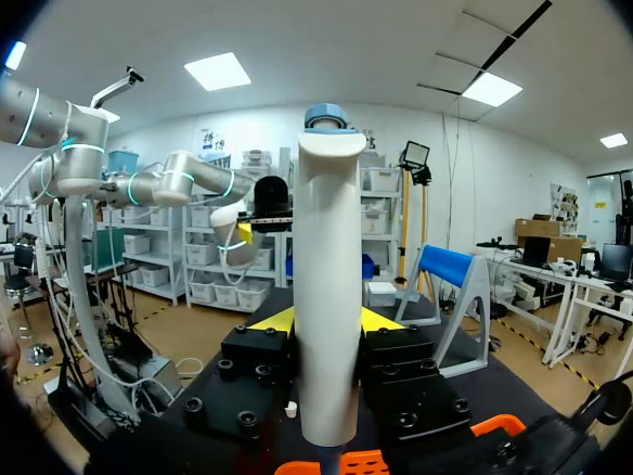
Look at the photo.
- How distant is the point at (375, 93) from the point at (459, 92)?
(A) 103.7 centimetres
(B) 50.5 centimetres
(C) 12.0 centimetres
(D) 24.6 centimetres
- A
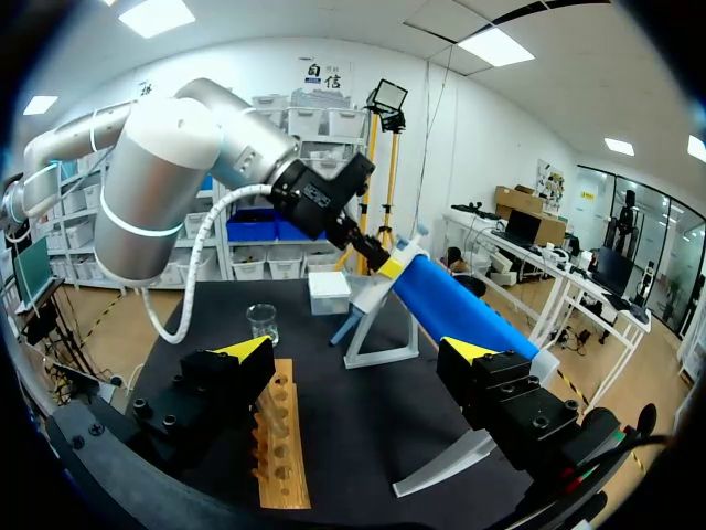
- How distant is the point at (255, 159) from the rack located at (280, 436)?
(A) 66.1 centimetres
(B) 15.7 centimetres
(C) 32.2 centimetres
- C
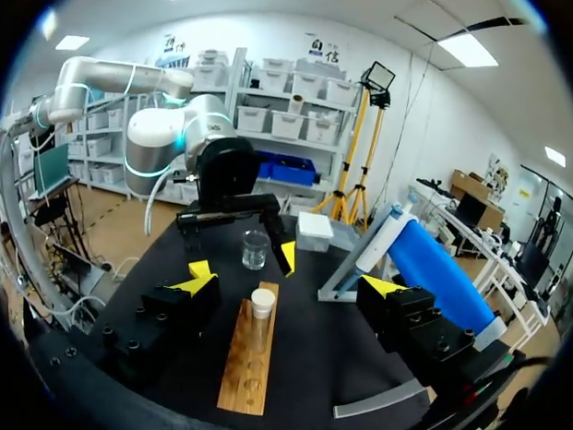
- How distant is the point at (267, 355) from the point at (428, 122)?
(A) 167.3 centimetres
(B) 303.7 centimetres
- B
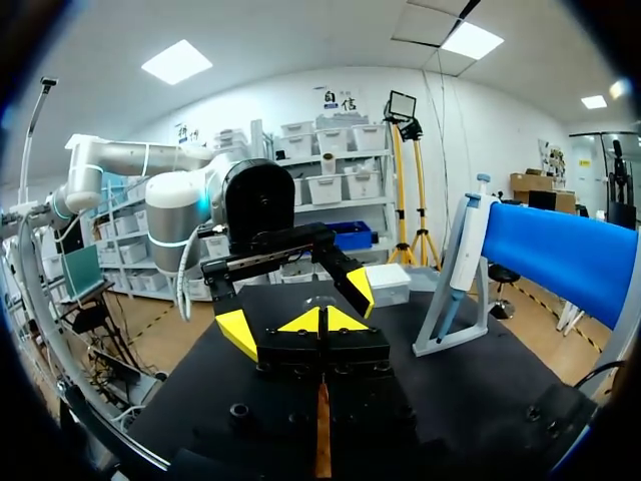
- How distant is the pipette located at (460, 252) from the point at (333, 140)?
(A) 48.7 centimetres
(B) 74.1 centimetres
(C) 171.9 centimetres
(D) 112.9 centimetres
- C
